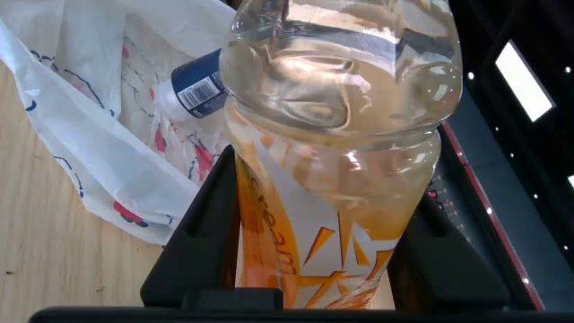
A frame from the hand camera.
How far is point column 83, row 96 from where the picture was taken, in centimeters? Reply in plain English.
Point column 83, row 96 has a depth from the camera of 17.2 cm.
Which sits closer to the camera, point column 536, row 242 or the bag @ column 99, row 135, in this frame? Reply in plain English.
Out of point column 536, row 242 and the bag @ column 99, row 135, closest to the camera is the bag @ column 99, row 135.
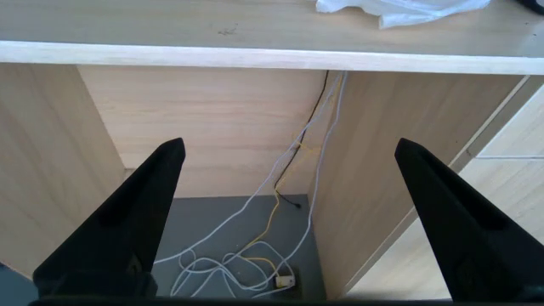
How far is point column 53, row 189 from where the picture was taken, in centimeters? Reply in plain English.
Point column 53, row 189 has a depth from the camera of 66.2 cm.
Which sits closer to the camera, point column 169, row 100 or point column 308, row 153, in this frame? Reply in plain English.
Out of point column 169, row 100 and point column 308, row 153, closest to the camera is point column 169, row 100.
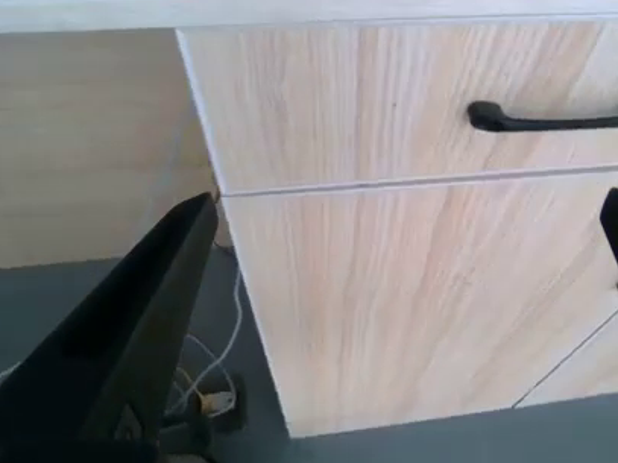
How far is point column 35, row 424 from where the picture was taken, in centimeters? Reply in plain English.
Point column 35, row 424 has a depth from the camera of 6.6 cm.
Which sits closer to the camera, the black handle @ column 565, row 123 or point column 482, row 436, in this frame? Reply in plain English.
Out of the black handle @ column 565, row 123 and point column 482, row 436, closest to the camera is the black handle @ column 565, row 123.
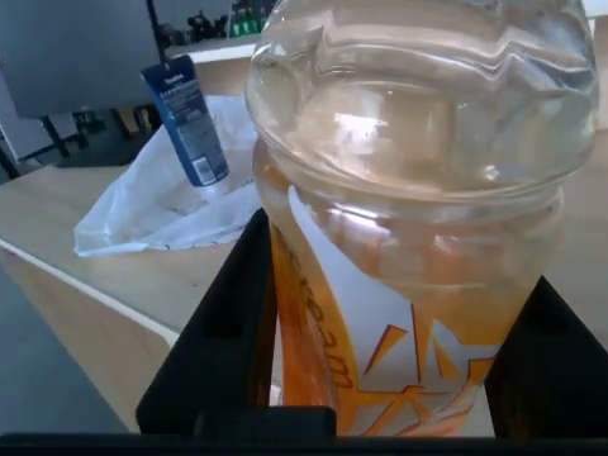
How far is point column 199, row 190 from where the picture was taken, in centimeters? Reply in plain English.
Point column 199, row 190 has a depth from the camera of 63.2 cm.
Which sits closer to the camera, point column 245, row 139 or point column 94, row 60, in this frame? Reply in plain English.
Out of point column 245, row 139 and point column 94, row 60, closest to the camera is point column 245, row 139.
